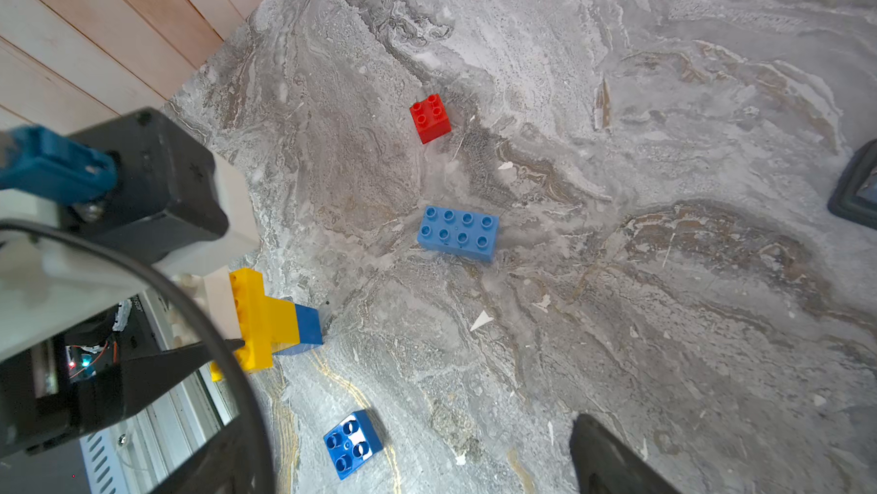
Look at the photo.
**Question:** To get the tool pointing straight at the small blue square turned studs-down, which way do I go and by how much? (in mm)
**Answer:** 49 left, 149 down

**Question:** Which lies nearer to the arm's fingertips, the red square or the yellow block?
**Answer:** yellow block

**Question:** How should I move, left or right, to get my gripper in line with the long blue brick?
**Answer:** right

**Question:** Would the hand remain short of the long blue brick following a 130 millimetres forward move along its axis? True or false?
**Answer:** true

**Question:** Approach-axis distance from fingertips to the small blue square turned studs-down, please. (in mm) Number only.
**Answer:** 99

